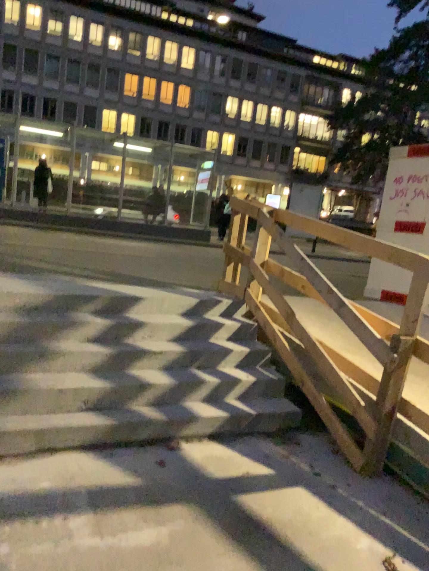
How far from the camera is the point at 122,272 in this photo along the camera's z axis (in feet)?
15.8

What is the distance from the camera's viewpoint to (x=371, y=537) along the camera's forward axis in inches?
103

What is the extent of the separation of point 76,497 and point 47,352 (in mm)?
1272

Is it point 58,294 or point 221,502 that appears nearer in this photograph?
point 221,502

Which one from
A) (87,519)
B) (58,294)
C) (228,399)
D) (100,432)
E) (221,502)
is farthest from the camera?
(58,294)

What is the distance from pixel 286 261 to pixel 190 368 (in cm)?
125

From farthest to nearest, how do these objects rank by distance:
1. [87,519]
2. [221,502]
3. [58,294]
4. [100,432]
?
[58,294] > [100,432] > [221,502] > [87,519]

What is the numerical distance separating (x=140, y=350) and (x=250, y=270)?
1433 mm

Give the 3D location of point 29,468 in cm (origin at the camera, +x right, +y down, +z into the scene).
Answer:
(-111, 114, 284)

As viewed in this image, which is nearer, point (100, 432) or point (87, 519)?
point (87, 519)

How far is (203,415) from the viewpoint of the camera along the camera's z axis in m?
3.58

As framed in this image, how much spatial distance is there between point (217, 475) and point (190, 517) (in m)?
0.49

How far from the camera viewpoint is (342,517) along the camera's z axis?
2.77m

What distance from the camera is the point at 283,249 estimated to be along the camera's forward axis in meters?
4.25

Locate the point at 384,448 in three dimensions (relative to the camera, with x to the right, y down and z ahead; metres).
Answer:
(1.17, 1.16, 3.24)

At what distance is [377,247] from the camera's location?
134 inches

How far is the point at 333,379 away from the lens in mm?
3695

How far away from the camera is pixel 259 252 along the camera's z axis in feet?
15.5

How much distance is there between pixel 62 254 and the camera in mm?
4707

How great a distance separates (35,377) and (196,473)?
1.35 meters

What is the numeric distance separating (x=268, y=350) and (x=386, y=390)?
151cm

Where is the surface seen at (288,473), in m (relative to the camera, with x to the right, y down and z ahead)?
(0.51, 1.32, 3.22)

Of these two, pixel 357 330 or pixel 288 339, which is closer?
pixel 357 330
